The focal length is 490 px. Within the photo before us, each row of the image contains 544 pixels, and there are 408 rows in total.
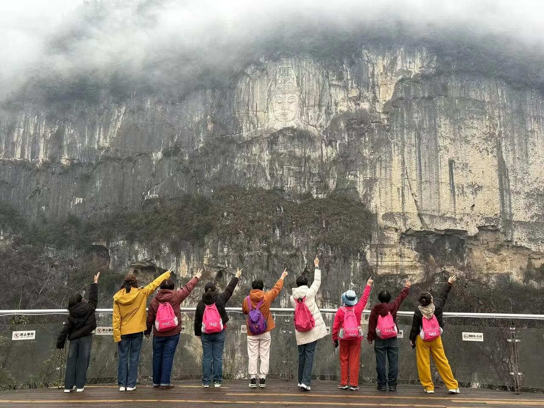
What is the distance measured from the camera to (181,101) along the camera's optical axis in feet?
205

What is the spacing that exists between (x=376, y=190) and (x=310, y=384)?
157 ft

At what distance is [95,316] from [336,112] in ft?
171

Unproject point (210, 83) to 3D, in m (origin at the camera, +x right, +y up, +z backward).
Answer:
(-7.81, 15.16, -62.19)

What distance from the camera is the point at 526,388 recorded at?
28.4ft

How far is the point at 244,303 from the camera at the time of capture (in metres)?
8.78

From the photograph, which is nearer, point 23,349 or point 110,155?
point 23,349

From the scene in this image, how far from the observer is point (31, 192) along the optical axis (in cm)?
6134

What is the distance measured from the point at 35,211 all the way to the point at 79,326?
5854 centimetres

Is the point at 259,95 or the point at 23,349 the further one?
the point at 259,95

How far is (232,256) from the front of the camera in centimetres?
5362

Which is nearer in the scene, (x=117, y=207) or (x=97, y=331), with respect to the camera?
(x=97, y=331)

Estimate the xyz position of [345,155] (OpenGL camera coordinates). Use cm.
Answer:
(852, 562, -5688)

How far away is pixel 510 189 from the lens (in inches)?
2136

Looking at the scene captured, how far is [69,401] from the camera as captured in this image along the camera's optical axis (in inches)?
294

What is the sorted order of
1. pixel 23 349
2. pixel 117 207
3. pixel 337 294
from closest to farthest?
pixel 23 349
pixel 337 294
pixel 117 207

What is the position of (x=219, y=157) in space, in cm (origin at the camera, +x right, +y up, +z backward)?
(-626, 565, -5925)

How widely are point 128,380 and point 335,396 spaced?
345 cm

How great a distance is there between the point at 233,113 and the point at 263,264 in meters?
19.5

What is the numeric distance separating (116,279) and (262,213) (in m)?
17.4

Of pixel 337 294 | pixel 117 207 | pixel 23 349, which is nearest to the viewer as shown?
pixel 23 349

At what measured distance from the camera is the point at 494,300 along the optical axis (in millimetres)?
40062

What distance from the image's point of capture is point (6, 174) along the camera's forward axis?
6159 cm
